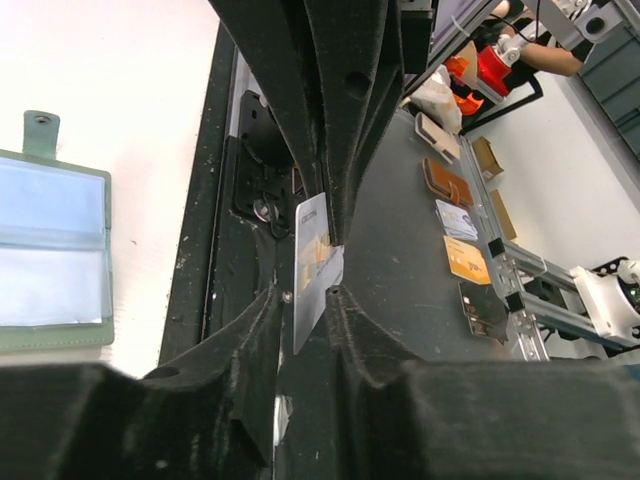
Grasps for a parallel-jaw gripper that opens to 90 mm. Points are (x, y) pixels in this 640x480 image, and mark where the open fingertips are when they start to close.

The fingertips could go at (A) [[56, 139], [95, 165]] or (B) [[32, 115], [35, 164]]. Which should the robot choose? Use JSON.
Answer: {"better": "B", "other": "finger_hits_object"}

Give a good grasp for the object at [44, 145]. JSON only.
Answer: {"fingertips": [[6, 133], [70, 144]]}

